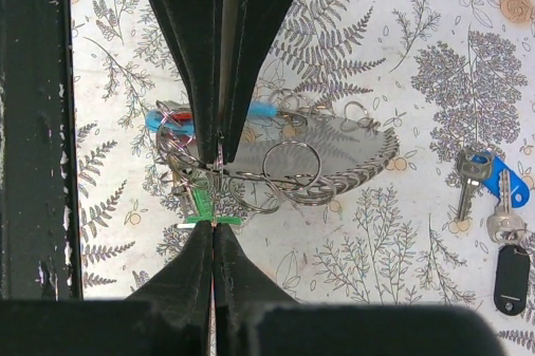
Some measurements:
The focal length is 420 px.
Exceeds 9 millimeters in width: the black key? True or false?

true

From end to end, how long is the black key?

I'd put the black key at 48 millimeters.

Looking at this photo, what's the depth of the black key?

285 millimeters, roughly.

